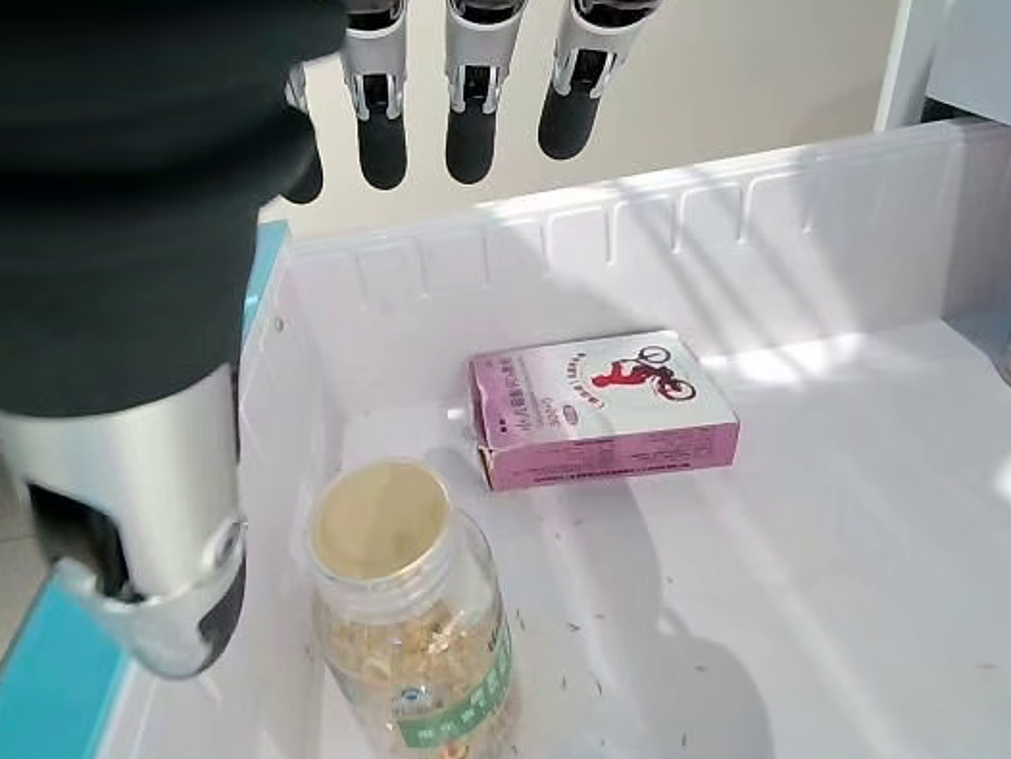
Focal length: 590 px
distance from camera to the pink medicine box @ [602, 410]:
27 cm
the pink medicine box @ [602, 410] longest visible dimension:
11 cm
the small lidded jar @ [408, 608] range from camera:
15 cm
